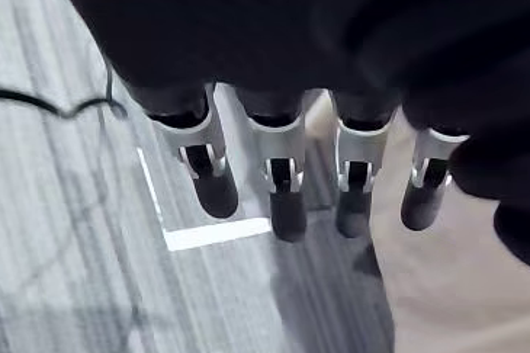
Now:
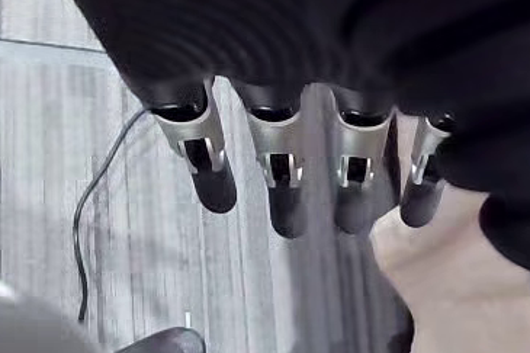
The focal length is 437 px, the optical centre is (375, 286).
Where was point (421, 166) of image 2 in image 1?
on the gripper
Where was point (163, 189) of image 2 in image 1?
hidden
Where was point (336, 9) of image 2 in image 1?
on the gripper
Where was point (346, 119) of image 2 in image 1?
on the gripper
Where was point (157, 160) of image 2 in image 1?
hidden
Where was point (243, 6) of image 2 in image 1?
on the gripper
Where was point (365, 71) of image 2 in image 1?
on the gripper
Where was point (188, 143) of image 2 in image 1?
on the gripper
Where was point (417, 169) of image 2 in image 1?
on the gripper
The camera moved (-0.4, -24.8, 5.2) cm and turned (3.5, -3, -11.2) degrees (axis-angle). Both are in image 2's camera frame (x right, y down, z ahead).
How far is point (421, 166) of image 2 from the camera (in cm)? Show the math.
Same point in image 1: it moves with the camera, so can't triangulate
Depth by eye ≈ 14.2 cm
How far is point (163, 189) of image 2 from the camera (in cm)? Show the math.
Same point in image 1: hidden, so can't triangulate
Depth by eye ≈ 60.7 cm
